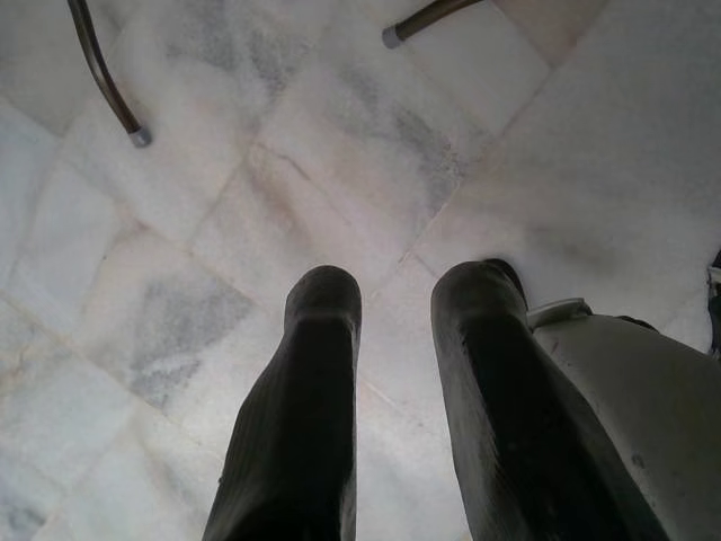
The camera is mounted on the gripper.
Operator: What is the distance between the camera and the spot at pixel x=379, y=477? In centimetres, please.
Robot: It's about 65.5 cm away.
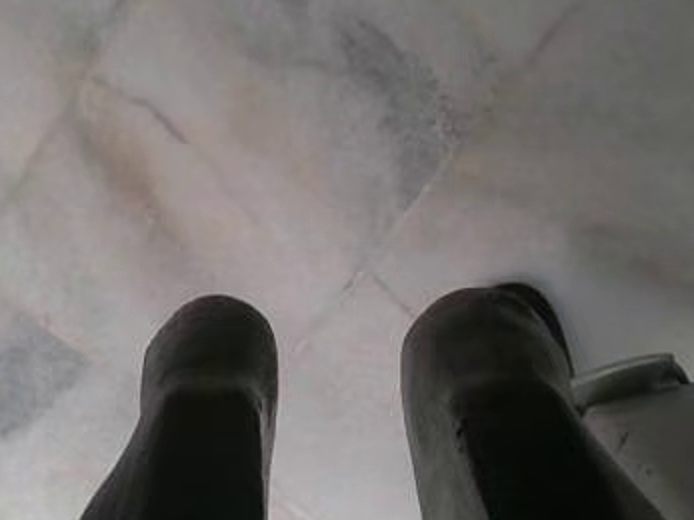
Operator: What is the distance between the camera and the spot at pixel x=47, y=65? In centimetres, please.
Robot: It's about 63.5 cm away.
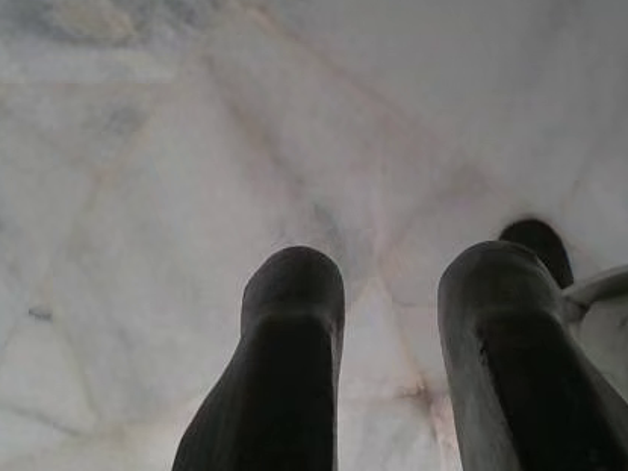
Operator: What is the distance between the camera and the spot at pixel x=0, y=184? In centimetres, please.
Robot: It's about 71.5 cm away.
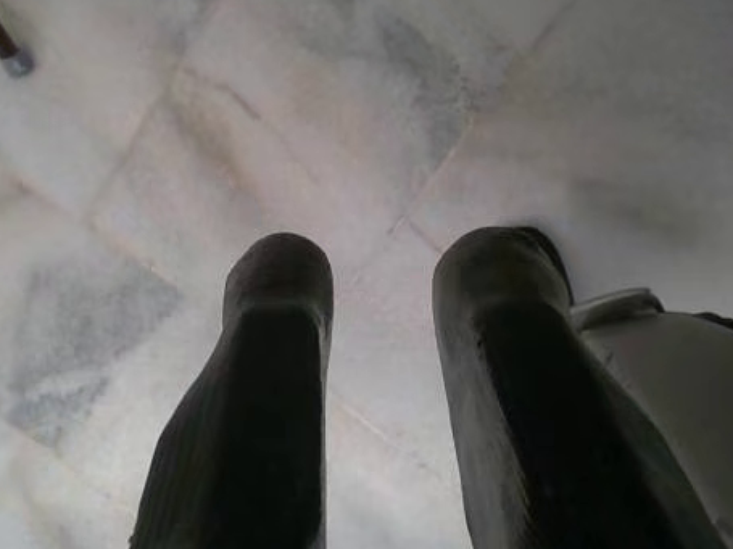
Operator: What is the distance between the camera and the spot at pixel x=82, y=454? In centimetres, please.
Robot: It's about 70.4 cm away.
